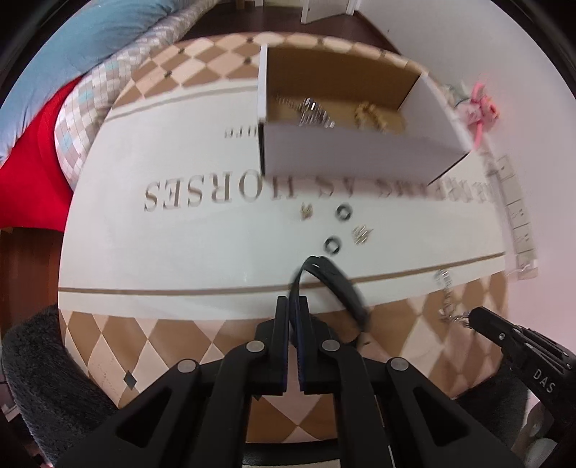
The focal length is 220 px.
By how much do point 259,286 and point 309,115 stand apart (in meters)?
0.183

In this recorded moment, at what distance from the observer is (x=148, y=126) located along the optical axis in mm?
196

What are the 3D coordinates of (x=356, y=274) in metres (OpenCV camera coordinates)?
(0.056, 0.025, 0.179)

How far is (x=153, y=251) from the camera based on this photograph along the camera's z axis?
0.549 ft

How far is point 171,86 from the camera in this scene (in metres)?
0.214

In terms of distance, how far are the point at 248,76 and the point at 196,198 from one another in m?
0.187

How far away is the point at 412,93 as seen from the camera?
190 millimetres

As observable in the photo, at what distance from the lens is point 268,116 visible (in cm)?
20.6

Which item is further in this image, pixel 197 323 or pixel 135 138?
pixel 135 138

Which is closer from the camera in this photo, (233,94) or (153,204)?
(153,204)

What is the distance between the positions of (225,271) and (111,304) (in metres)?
0.123

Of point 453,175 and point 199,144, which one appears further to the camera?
point 453,175

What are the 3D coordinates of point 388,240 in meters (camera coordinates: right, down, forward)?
(0.090, -0.004, 0.188)

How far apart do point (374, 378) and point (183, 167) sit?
21.8 cm

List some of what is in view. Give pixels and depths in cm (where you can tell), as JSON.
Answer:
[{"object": "gold bead bracelet", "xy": [370, 115]}, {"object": "black band", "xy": [340, 284]}, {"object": "silver chain", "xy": [314, 110]}, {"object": "open white box", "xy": [359, 158], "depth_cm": 16.5}]

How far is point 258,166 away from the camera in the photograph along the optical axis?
193 millimetres

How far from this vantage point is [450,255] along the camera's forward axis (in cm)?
19.2

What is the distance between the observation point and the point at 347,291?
136mm
